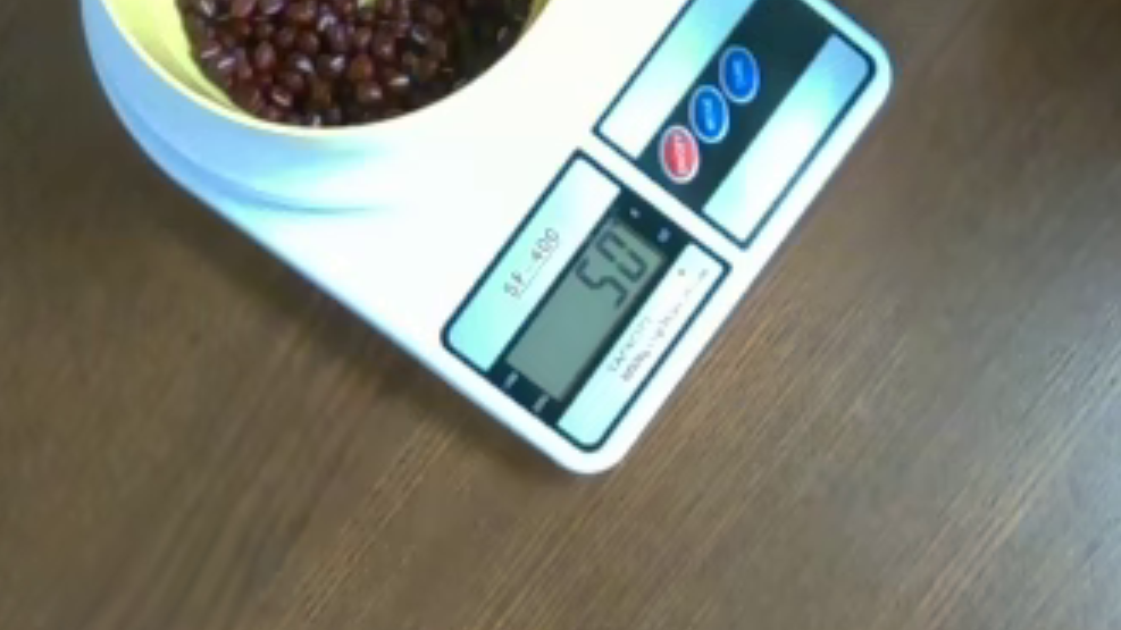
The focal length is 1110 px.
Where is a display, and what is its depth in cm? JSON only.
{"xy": [604, 284], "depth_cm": 31.2}
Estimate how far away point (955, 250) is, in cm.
32.9
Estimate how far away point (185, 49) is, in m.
0.284
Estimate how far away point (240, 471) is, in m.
0.331
